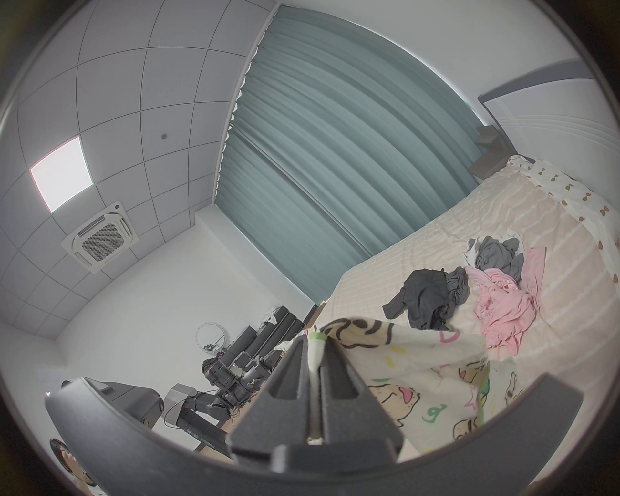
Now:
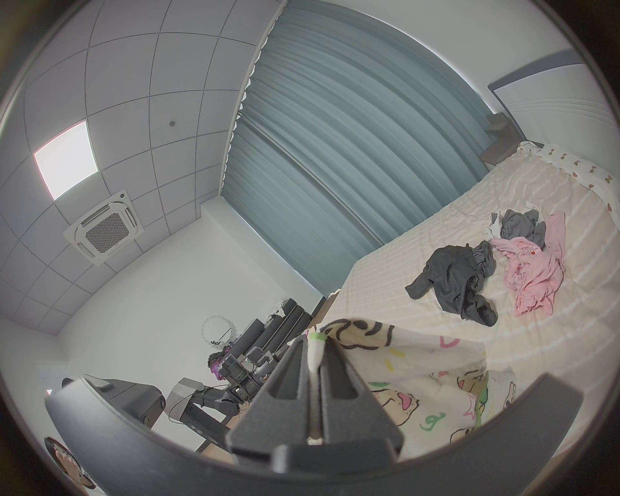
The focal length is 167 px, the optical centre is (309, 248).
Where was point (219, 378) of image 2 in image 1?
[211, 383]
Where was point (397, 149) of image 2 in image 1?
[384, 163]
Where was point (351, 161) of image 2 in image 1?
[338, 175]
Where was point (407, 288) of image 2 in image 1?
[384, 307]
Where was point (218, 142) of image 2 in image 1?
[211, 153]
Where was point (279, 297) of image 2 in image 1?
[272, 304]
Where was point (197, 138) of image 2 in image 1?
[190, 150]
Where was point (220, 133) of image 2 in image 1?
[212, 144]
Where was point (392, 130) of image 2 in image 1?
[379, 144]
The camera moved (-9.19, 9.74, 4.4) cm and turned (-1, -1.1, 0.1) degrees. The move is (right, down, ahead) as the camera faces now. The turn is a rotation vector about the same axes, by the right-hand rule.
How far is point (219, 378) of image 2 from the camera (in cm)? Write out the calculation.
In image 1: (211, 383)
Lens distortion: too large to triangulate
Estimated depth ≈ 171.5 cm
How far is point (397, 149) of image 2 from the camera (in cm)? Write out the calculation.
In image 1: (384, 163)
Lens distortion: too large to triangulate
Estimated depth ≈ 125.0 cm
